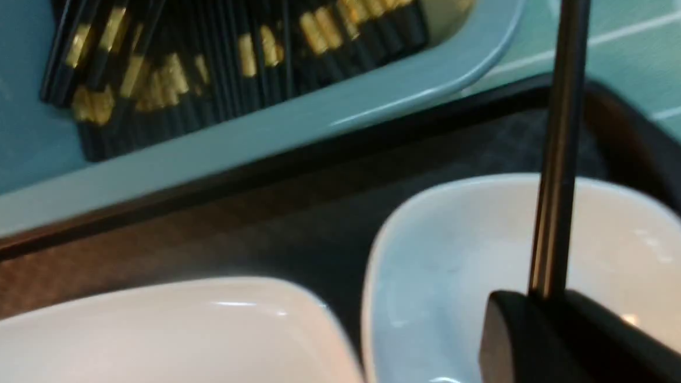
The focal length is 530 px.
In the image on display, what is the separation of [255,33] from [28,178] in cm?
11.9

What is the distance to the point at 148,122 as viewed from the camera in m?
0.27

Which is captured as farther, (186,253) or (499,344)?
(186,253)

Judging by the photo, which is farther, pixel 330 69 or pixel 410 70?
pixel 330 69

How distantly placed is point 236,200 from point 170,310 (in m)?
0.06

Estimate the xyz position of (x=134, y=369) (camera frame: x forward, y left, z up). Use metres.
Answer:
(0.260, 0.101, -0.088)

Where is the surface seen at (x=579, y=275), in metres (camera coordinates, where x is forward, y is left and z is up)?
(0.222, -0.100, -0.035)

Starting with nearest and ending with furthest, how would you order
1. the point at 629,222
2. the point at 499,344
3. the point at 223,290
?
the point at 499,344 < the point at 629,222 < the point at 223,290

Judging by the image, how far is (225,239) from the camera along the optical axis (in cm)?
25.9

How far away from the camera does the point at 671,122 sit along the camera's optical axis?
22.4cm

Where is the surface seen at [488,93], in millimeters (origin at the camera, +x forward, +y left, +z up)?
(228, -64, 42)

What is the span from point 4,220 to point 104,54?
111 millimetres

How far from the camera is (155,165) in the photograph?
0.564ft

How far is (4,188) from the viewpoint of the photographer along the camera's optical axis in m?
0.21

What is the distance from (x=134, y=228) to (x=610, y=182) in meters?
0.23

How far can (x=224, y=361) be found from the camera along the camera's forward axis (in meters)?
0.25

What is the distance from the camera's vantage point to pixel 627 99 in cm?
22.8

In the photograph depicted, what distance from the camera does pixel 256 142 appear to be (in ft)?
0.54

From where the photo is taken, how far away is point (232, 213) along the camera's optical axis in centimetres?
25.9

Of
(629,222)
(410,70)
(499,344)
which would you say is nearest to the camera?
(499,344)

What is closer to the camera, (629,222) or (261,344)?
(629,222)

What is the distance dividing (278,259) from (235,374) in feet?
0.19

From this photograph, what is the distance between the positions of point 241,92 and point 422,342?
144mm
